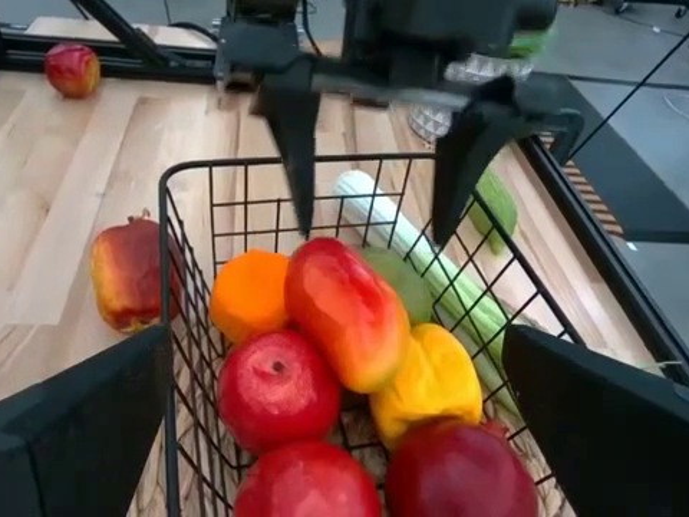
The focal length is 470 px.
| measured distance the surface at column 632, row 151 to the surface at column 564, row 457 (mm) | 3017 |
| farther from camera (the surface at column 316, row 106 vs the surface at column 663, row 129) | surface at column 663, row 129 |
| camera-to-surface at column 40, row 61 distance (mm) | 588 |
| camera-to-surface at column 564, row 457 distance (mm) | 90 |
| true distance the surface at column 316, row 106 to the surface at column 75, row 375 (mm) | 185 |
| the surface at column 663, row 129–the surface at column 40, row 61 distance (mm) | 3255 |
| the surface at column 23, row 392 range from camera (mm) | 66 |
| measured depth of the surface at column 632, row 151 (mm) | 2636 |
